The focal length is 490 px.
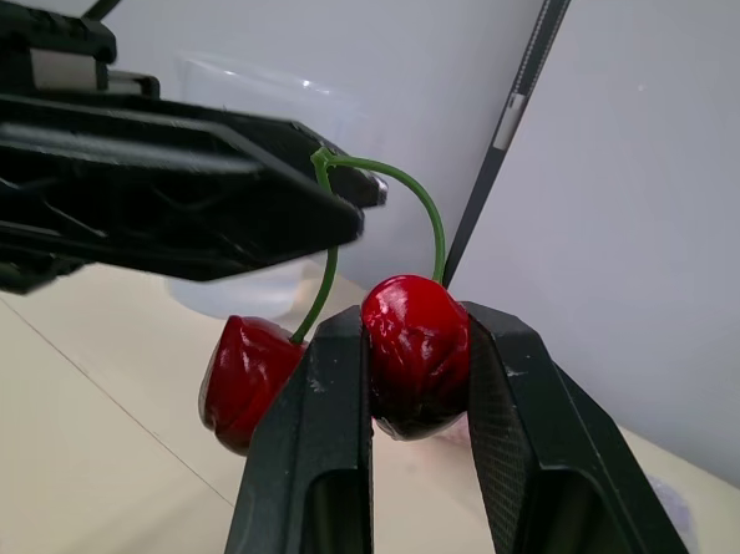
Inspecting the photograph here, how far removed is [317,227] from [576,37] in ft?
2.085

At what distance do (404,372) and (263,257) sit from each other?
0.107ft

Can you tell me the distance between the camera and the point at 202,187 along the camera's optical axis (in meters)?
0.080

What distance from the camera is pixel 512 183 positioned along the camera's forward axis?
676 mm

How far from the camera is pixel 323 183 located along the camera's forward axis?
0.113 metres

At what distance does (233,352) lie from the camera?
104 mm

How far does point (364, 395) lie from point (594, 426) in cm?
3.0

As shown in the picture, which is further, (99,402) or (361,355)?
(99,402)

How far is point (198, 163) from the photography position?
7.9 centimetres

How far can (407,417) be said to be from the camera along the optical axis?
8.5 centimetres

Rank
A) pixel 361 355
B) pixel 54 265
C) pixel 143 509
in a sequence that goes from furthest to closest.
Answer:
1. pixel 143 509
2. pixel 54 265
3. pixel 361 355

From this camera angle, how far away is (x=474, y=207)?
731 mm

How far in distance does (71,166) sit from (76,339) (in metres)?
0.427

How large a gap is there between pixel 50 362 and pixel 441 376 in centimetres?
42.8

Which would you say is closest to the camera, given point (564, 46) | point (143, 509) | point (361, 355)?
point (361, 355)

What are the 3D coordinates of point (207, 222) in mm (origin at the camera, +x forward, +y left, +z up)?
(83, 28, 9)

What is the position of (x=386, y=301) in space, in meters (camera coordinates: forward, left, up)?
(0.089, -0.003, -0.004)

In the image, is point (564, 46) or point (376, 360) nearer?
point (376, 360)

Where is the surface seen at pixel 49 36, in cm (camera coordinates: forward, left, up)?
(9.7, 6.4, 4.8)

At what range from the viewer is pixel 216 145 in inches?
3.14

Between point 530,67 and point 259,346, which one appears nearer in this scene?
point 259,346

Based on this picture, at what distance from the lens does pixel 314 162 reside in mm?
111
